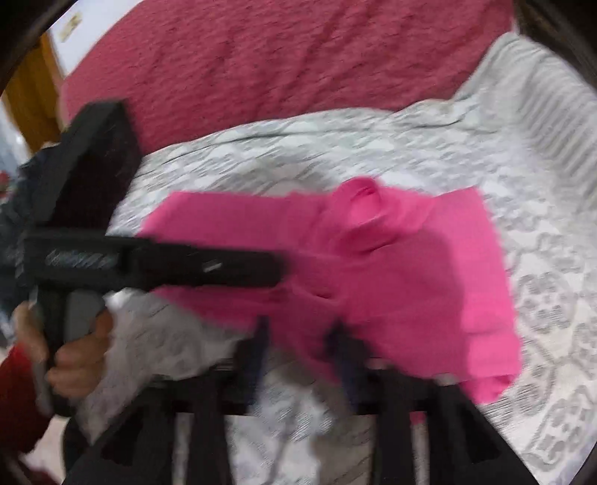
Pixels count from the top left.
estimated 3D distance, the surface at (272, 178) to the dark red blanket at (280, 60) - 25.5 cm
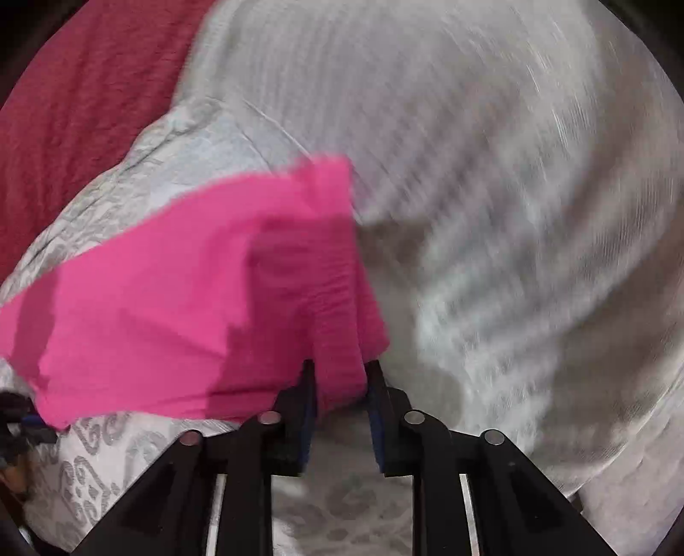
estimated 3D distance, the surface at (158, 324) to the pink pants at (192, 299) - 2.7 cm
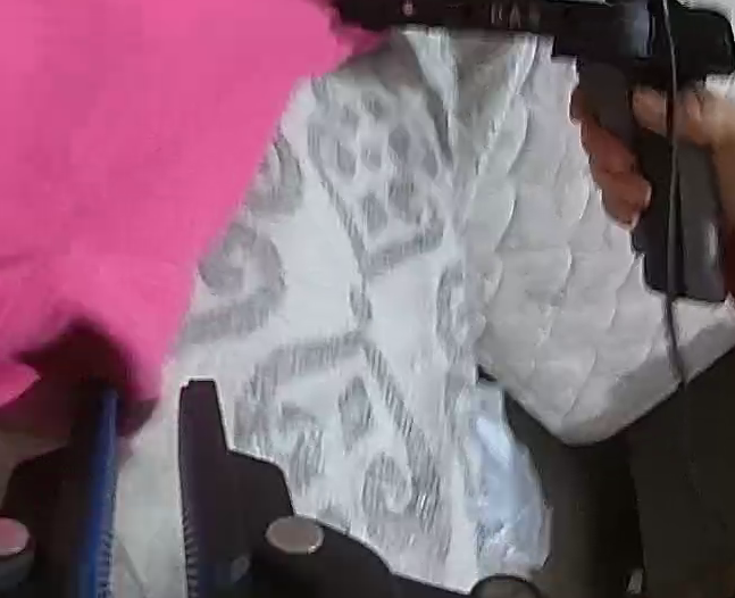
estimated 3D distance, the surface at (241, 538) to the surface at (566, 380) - 100.7 cm
